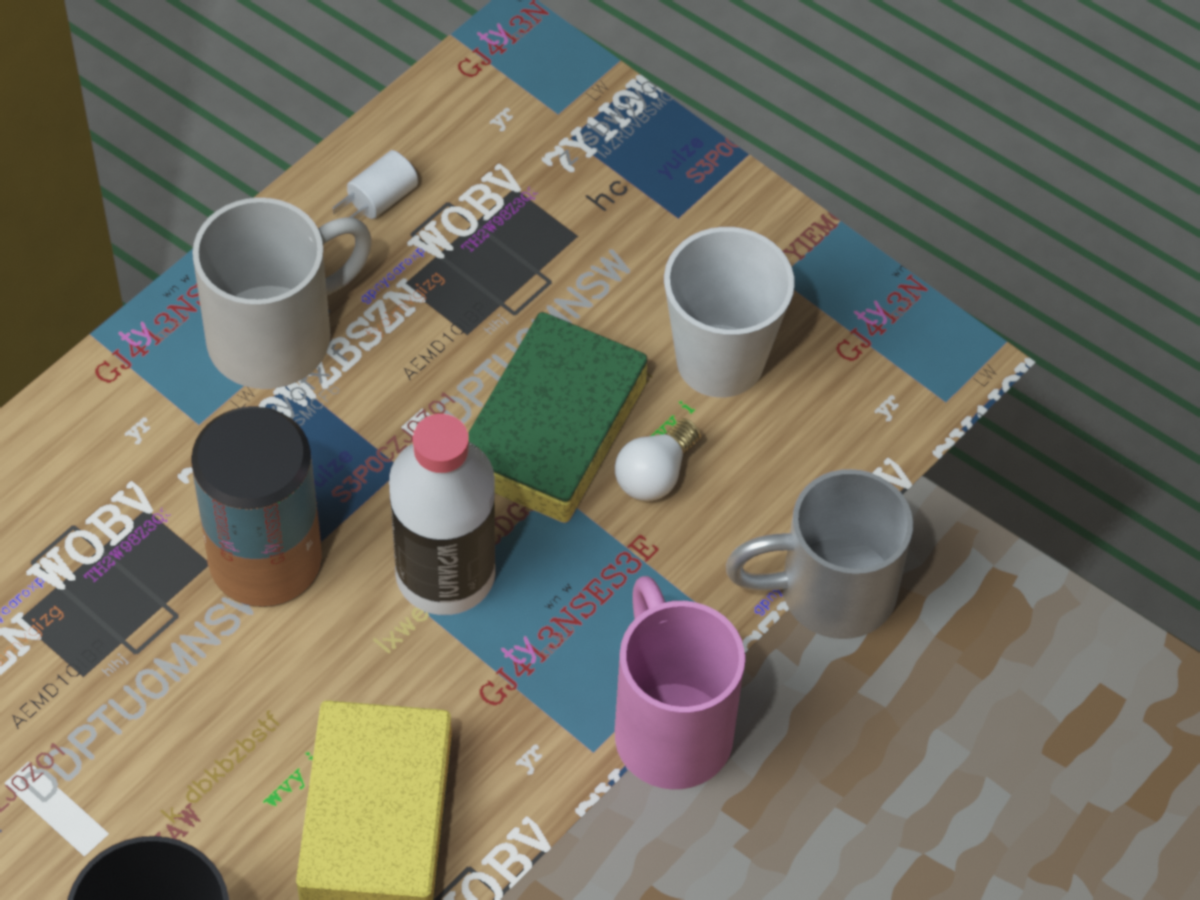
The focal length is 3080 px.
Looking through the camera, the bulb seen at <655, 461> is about 180 cm away.
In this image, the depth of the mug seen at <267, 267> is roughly 188 cm.
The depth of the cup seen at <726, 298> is 187 cm.
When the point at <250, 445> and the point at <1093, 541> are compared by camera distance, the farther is the point at <1093, 541>.
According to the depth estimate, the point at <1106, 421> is 263 cm from the camera.
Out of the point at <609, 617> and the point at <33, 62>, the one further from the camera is the point at <33, 62>.
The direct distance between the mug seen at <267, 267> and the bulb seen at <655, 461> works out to 27 cm.
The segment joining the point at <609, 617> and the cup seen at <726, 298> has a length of 22 cm.
